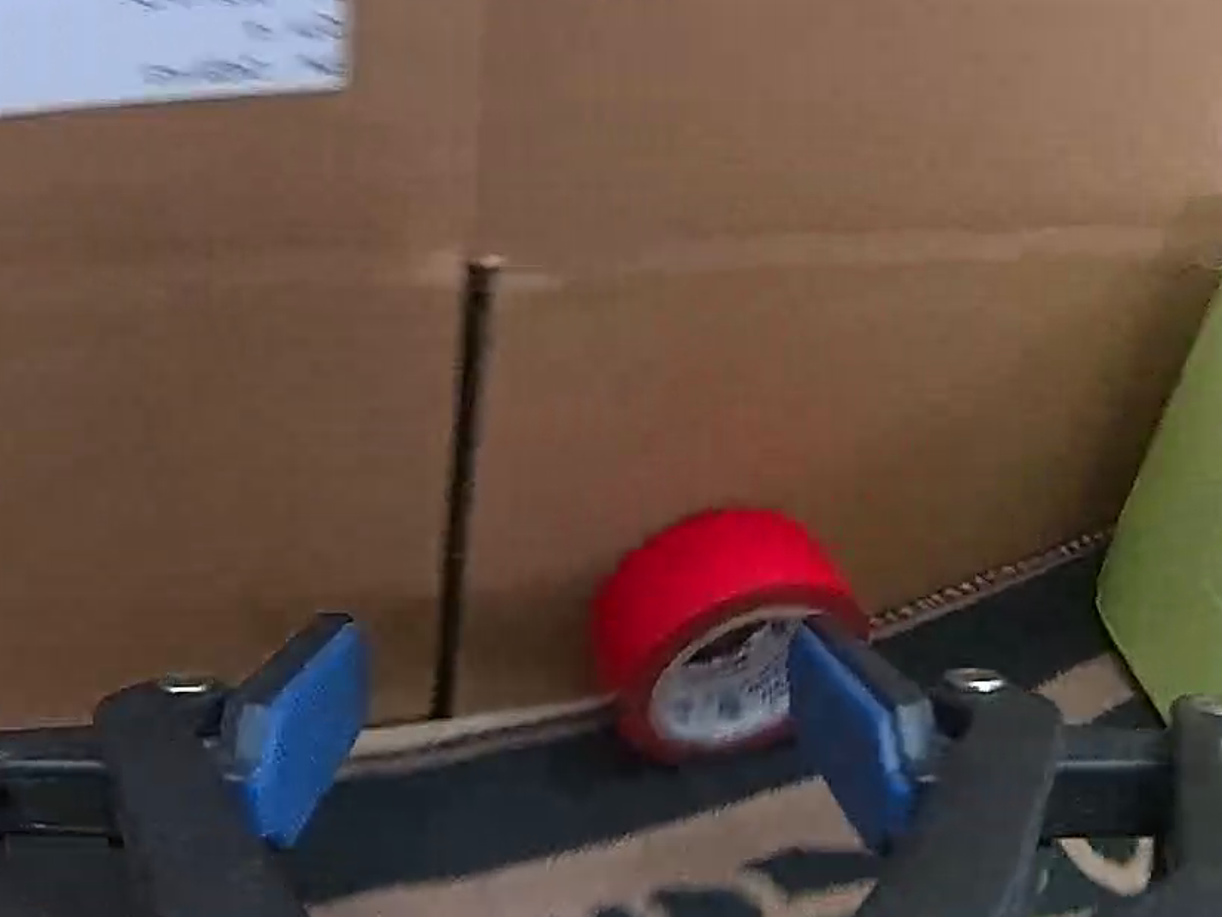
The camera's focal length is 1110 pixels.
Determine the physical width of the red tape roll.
Width-wise, the red tape roll comes in at 4.3 cm.

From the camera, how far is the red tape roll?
The estimated depth of the red tape roll from the camera is 17.5 cm.

